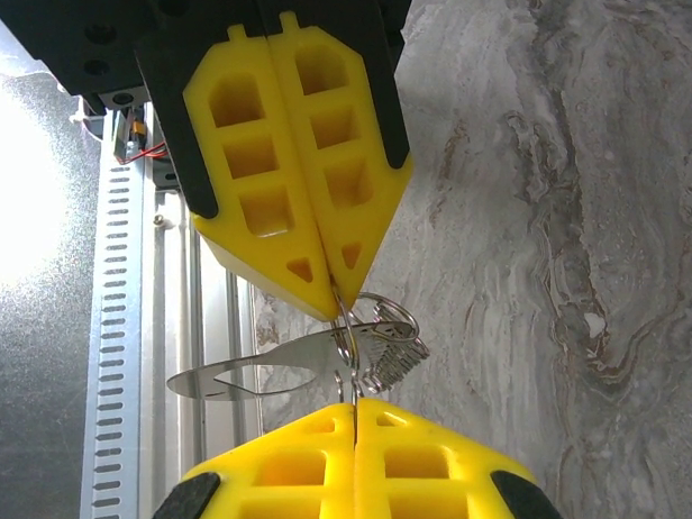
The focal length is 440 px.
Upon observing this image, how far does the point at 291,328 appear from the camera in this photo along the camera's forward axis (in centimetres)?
36.1

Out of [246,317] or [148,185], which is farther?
[148,185]

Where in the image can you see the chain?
[398, 354]

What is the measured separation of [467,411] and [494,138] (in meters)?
0.263

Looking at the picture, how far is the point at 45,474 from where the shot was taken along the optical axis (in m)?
0.317

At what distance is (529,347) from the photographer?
1.209ft

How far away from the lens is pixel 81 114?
0.413m

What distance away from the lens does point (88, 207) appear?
0.387m

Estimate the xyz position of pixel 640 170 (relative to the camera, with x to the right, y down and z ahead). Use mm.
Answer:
(297, -90, 435)

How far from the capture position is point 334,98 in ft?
0.318

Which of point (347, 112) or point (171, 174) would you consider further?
point (171, 174)

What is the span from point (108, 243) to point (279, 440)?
0.363 metres

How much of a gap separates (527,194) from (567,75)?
0.162 meters

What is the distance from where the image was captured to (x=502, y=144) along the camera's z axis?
43.5cm

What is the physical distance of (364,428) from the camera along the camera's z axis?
0.078 m

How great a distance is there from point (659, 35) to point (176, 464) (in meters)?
0.662

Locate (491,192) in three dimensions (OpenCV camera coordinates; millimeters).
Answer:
(139, -64, 416)

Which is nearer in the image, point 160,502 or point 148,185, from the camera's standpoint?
point 160,502
